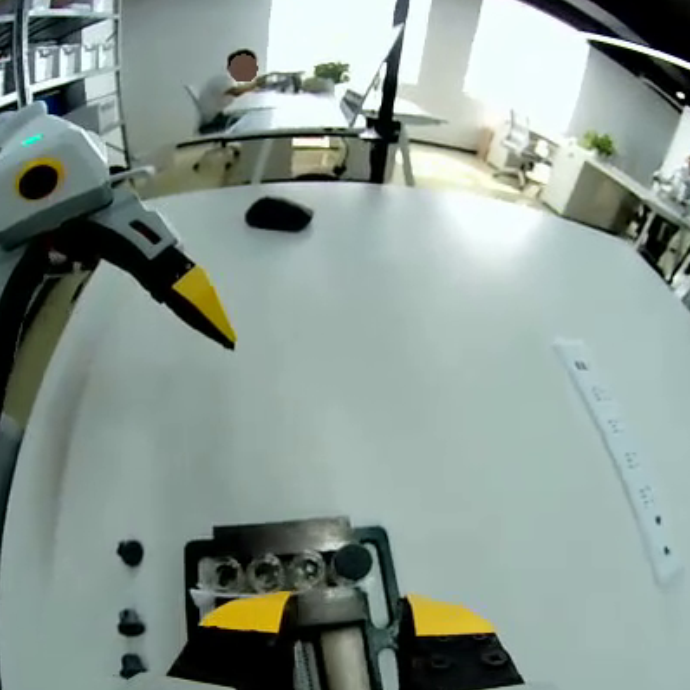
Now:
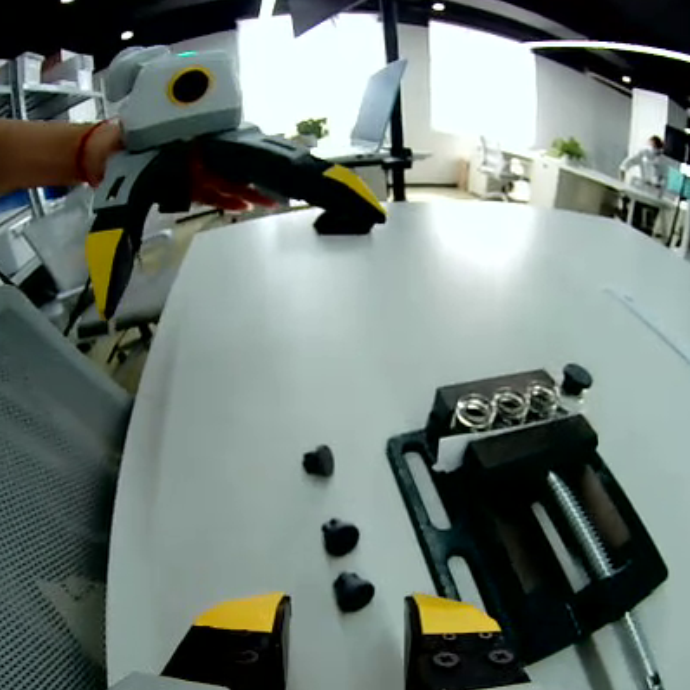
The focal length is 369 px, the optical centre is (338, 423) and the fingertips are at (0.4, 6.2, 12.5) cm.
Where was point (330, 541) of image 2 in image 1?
[121, 629]
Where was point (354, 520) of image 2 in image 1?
[143, 614]
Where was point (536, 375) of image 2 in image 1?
[329, 528]
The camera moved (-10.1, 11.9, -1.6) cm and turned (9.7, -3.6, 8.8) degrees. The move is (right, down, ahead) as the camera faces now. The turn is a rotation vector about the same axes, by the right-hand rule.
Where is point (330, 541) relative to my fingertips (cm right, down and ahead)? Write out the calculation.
Match in image 1: (121, 629)
Lens distortion: too large to triangulate
Depth: about 17.5 cm
Right of the camera: about -0.4 cm
Down from the camera: about 5.8 cm
From the fingertips = (right, down, depth) - fingertips = (-0.4, 5.8, 17.5) - (0.4, 6.2, 12.5) = (-0.8, -0.4, 5.0) cm
Between the fingers? no
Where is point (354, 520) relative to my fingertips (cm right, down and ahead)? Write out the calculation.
Match in image 1: (143, 614)
Lens distortion: too large to triangulate
Depth: about 19.4 cm
Right of the camera = (x - centre x) * depth / focal length = (354 - 338) * 19.4 / 369 = 0.8 cm
Down from the camera = (y - centre y) * depth / focal length = (520 - 423) * 19.4 / 369 = 5.1 cm
From the fingertips = (right, down, depth) - fingertips = (0.8, 5.1, 19.4) - (0.4, 6.2, 12.5) = (0.4, -1.1, 6.9) cm
Between the fingers? no
